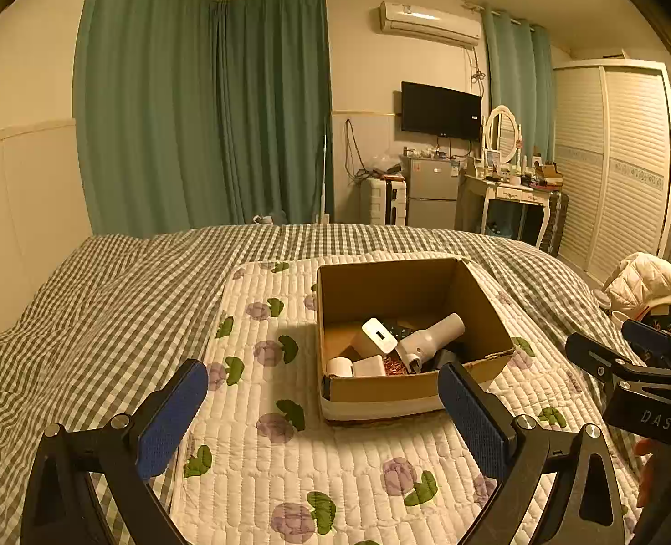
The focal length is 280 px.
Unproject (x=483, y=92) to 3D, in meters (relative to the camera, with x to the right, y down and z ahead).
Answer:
(1.339, -1.620, 1.871)

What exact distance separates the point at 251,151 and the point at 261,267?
6.420 feet

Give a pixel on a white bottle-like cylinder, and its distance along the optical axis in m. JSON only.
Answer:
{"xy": [431, 340], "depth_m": 0.345}

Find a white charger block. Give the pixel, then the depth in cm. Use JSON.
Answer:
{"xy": [378, 335], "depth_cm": 35.1}

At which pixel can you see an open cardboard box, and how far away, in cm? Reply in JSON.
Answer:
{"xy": [378, 388], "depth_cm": 25.0}

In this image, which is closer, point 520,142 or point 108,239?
point 108,239

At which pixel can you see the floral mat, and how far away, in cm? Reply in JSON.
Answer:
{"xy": [269, 449], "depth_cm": 24.9}

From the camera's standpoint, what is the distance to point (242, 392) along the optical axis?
12.23 inches

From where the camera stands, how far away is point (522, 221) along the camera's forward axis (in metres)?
2.24

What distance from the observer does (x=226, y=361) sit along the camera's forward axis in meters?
0.35

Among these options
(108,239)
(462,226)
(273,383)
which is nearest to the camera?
(273,383)

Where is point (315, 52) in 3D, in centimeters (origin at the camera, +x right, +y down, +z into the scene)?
(-14.0, -186.0, 181.9)

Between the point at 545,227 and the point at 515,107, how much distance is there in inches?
44.29

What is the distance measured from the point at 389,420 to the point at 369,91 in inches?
91.91

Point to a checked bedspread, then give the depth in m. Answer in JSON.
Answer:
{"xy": [105, 299], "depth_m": 0.392}

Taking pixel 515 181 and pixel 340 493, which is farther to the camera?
pixel 515 181

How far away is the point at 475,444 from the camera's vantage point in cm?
7.1

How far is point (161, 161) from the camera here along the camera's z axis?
1.19 meters

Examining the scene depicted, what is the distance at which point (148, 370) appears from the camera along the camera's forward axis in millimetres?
268

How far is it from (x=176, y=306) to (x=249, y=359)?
153 mm

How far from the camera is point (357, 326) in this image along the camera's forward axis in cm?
43.5

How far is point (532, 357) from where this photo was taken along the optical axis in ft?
1.12
